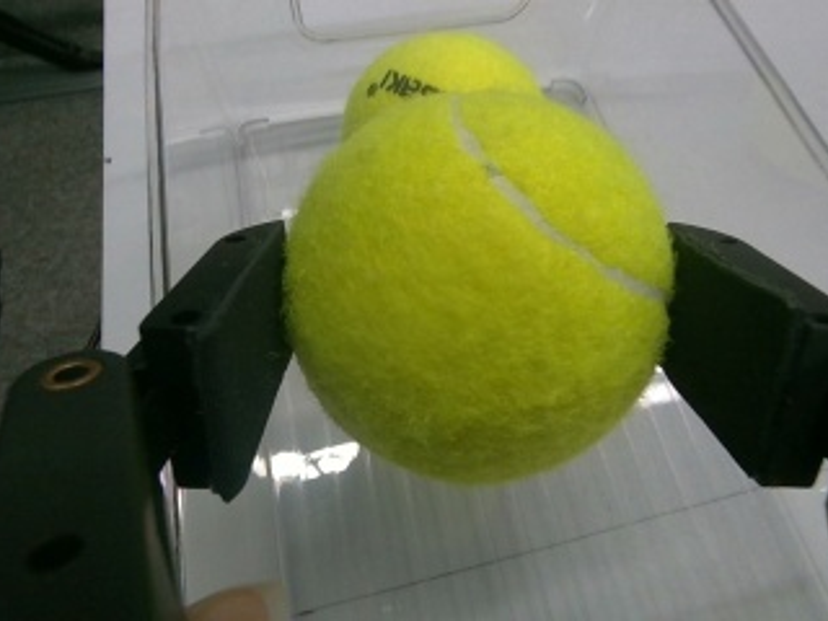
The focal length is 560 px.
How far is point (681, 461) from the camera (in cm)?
17.6
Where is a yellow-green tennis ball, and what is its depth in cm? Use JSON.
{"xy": [479, 267], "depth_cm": 8.1}
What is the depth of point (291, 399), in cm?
17.9
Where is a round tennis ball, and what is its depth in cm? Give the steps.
Location: (443, 60)
Edges: (349, 93), (514, 57)
Span in the image = sqrt((514 - 349)^2 + (93 - 57)^2) = 169 px
Physical span: about 4.9 cm
Depth = focal length * physical span / span in the image = 560 * 4.9 / 169 = 16.2 cm
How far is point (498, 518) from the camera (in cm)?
16.5
